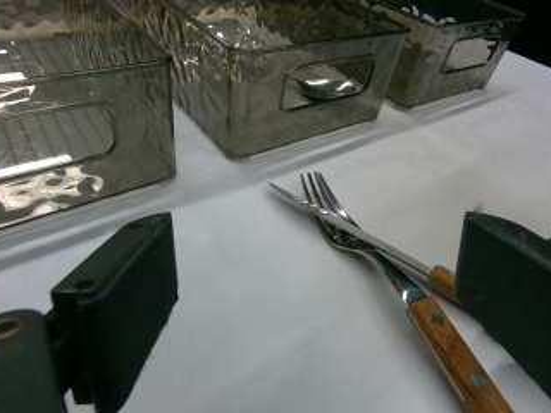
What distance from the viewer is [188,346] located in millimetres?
159

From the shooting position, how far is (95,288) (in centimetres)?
6.5

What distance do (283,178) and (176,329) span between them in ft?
0.406

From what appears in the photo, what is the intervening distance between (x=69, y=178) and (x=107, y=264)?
0.142 meters

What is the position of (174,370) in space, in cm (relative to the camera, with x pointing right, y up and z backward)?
(-4.1, -6.6, -15.2)

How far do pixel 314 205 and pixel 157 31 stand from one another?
0.184 meters

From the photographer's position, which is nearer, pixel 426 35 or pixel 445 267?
pixel 445 267

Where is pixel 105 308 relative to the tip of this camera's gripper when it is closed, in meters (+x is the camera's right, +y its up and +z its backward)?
(-0.043, -0.010, 0.047)

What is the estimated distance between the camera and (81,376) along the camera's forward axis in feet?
0.224

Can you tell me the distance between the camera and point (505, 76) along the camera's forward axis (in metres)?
0.442

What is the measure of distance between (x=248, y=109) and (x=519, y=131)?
0.272 meters

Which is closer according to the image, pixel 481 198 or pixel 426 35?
pixel 481 198

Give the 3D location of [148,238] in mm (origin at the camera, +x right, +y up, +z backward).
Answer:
(-28, -7, -85)

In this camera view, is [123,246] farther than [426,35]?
No

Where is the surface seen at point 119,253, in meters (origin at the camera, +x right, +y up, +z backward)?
(-0.032, -0.010, -0.078)

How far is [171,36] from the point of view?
0.885 ft

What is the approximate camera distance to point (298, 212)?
0.750ft

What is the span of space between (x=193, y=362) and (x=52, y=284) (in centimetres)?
7.7

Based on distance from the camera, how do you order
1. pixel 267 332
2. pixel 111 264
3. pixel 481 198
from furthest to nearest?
pixel 481 198 → pixel 267 332 → pixel 111 264

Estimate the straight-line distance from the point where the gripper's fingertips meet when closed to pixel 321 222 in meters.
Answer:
0.108

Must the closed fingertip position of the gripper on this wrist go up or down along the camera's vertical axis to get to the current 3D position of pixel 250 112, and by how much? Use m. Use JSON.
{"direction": "up", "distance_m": 0.066}

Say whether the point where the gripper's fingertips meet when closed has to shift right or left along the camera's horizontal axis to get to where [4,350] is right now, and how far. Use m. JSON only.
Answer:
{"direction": "left", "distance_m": 0.054}

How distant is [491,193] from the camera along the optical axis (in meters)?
0.266

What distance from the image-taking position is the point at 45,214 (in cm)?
19.8

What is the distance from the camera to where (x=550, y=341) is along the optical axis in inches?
2.56

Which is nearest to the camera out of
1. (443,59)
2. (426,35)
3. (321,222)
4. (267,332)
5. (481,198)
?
(267,332)

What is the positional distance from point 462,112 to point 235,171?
0.805 ft
